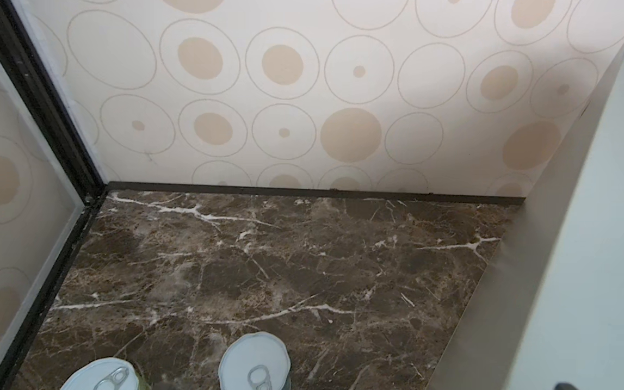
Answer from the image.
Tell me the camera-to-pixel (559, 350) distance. 5.1 inches
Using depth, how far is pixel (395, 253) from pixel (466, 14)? 13.6 inches
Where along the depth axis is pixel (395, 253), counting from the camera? 22.9 inches
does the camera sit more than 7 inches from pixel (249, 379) Yes
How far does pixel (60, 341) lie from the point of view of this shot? 19.3 inches
